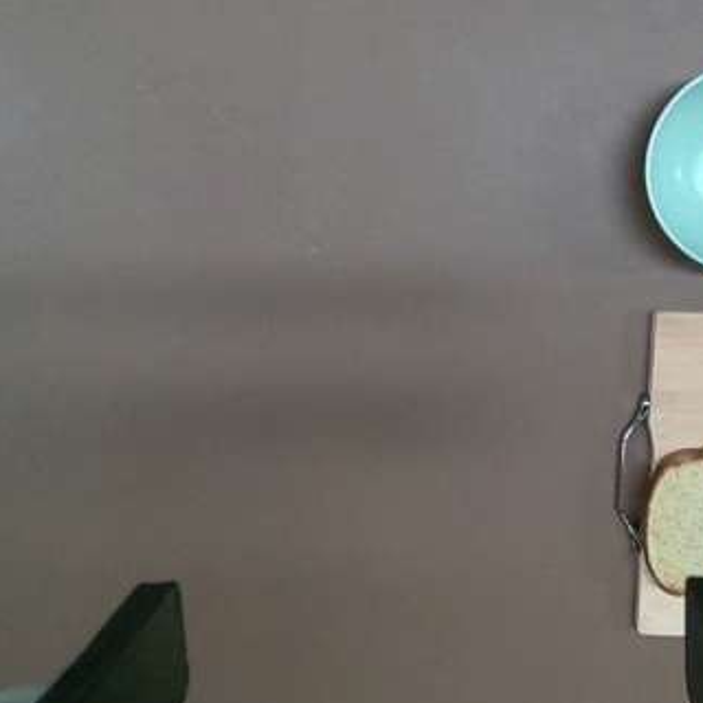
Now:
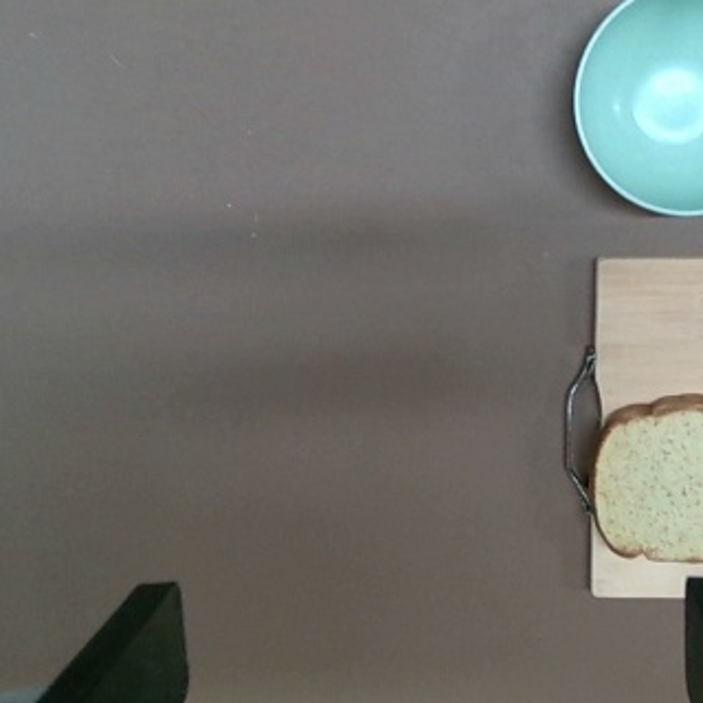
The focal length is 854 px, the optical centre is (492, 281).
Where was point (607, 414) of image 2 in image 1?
[659, 457]
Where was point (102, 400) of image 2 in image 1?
[178, 430]
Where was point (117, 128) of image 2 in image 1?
[213, 175]
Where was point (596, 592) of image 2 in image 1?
[642, 629]
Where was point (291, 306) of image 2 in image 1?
[365, 346]
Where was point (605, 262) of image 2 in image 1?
[661, 315]
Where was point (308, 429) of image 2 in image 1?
[374, 464]
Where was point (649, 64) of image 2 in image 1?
out of view
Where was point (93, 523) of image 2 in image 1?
[160, 550]
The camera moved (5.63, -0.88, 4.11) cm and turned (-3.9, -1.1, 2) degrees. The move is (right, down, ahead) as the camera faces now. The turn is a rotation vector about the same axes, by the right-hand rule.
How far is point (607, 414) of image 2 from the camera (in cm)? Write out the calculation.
Match in image 1: (659, 457)
Lens distortion: small
With the camera's turn undone = (659, 457) rotated by (3.9, 1.1, -2) degrees = (679, 392)
Disparity in x = 679 - 607 = 72 px
Pixels from centre = 679 - 492 = 187 px
Depth = (focal length × move right - pixels from centre × move ahead) / disparity = (854 × 5.63 - 187 × 4.11) / 72 = (4808.02 - 768.57) / 72 = 4039.45 / 72 = 56.1 cm
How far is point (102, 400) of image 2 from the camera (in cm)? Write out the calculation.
Match in image 1: (178, 430)
Lens distortion: small
With the camera's turn undone = (178, 430) rotated by (3.9, 1.1, -2) degrees = (204, 380)
Disparity in x = 204 - 102 = 102 px
Pixels from centre = 204 - 492 = -288 px
Depth = (focal length × move right - pixels from centre × move ahead) / disparity = (854 × 5.63 - (-288) × 4.11) / 102 = (4808.02 - (-1183.68)) / 102 = 5991.7 / 102 = 58.7 cm
